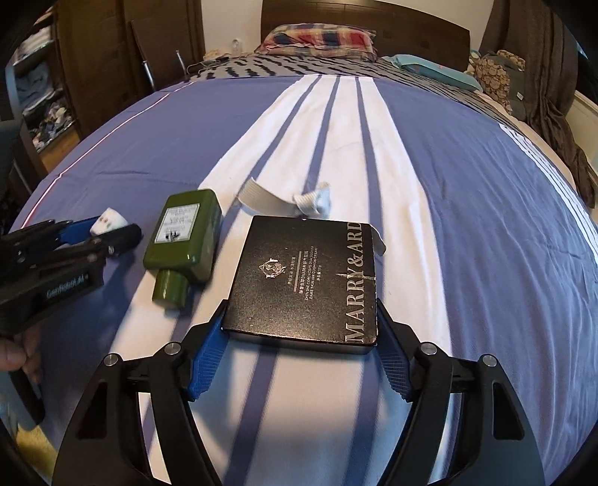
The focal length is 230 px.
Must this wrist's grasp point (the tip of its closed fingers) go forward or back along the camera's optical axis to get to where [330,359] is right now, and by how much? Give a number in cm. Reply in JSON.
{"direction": "back", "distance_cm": 2.6}

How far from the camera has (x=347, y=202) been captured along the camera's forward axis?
173mm

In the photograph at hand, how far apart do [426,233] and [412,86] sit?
675mm

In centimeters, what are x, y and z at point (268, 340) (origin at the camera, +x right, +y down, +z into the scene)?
(-1.4, 4.1, 9.6)

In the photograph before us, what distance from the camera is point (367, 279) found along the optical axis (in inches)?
4.23

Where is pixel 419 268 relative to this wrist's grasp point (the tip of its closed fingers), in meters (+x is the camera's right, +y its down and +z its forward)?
(0.076, -0.022, 0.003)

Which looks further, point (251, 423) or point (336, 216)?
point (336, 216)

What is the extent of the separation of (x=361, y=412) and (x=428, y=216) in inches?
5.78

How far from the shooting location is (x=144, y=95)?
0.964m

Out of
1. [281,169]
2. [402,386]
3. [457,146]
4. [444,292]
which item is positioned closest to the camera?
[402,386]

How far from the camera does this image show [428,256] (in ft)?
0.454

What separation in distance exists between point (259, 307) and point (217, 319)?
2.0cm

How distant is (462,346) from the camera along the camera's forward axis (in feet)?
0.320

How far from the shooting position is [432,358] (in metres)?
0.064

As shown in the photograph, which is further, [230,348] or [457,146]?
[457,146]

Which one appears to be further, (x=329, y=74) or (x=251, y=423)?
(x=329, y=74)

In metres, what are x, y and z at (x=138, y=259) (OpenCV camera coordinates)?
(-0.121, 0.010, 0.144)

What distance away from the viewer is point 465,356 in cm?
9.4

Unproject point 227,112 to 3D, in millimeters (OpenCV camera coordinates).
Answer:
(-120, -224, 326)

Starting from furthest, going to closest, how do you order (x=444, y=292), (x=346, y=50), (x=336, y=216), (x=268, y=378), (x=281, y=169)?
(x=346, y=50), (x=281, y=169), (x=336, y=216), (x=444, y=292), (x=268, y=378)

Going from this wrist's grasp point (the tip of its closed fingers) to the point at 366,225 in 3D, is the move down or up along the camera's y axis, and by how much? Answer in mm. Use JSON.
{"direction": "up", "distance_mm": 48}

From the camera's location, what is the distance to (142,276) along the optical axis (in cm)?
13.5

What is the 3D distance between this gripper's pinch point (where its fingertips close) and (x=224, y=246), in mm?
66

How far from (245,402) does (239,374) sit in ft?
0.050

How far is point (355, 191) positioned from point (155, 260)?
0.154 m

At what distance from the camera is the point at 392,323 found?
0.090 meters
